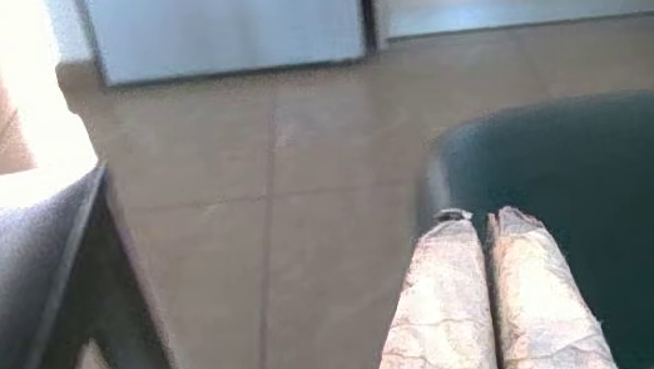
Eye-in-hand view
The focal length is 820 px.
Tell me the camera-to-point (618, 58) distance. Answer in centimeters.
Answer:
195 centimeters
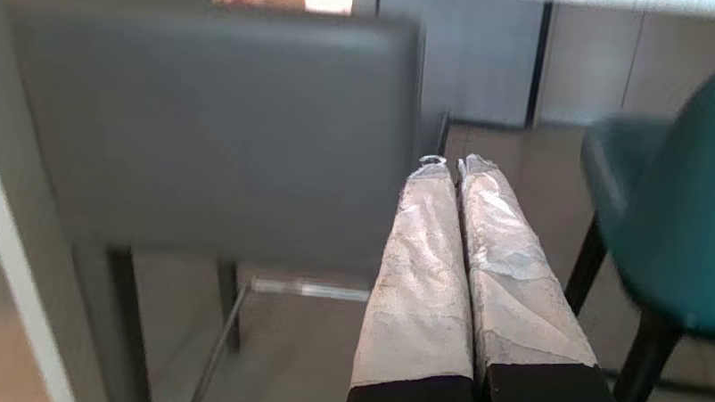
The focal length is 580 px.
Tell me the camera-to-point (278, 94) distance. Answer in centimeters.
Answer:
52 centimeters
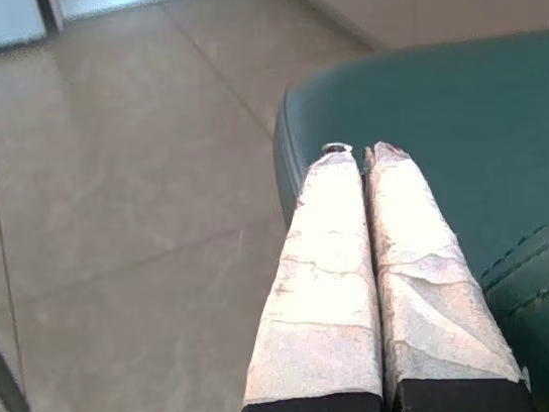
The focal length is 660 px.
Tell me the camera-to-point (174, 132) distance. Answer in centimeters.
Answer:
163 centimeters
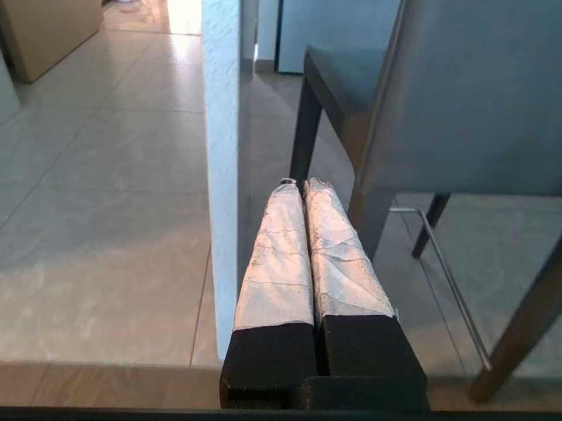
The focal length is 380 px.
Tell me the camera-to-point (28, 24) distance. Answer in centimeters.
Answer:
184 centimeters
